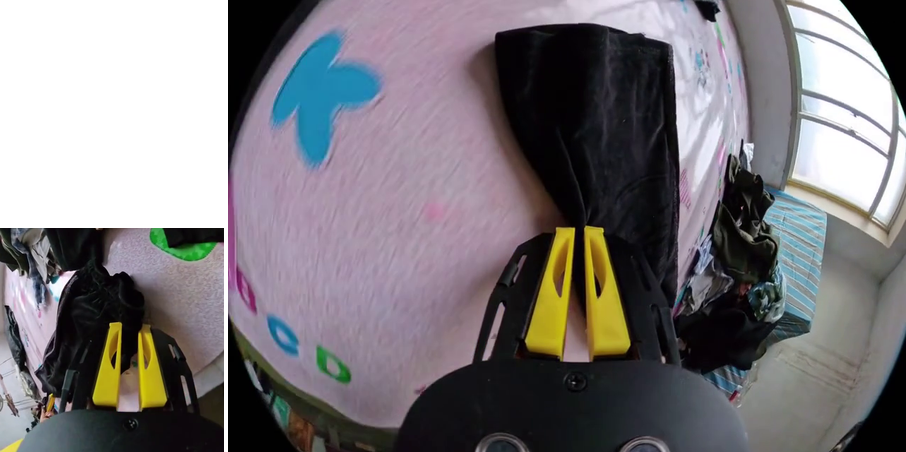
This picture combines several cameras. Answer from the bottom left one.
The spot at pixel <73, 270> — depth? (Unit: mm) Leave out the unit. 347
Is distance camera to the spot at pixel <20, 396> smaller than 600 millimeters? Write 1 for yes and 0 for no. 0
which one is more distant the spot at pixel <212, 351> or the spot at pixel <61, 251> spot at pixel <61, 251>
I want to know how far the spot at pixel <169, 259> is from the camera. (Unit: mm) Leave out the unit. 206
